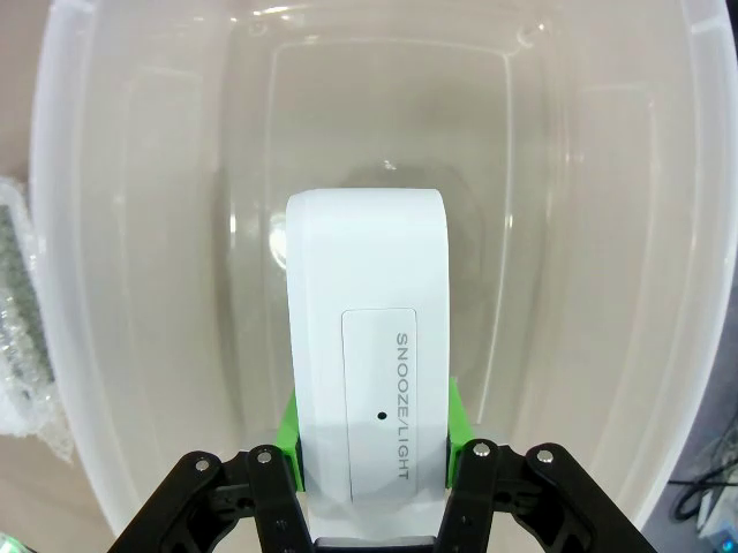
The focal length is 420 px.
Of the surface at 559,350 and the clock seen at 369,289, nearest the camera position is the clock seen at 369,289.
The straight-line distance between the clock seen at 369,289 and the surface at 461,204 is 10.2 cm.
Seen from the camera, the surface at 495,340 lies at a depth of 20.9 cm.
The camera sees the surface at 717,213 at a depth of 9.1 cm.
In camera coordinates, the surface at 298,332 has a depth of 11.0 cm.
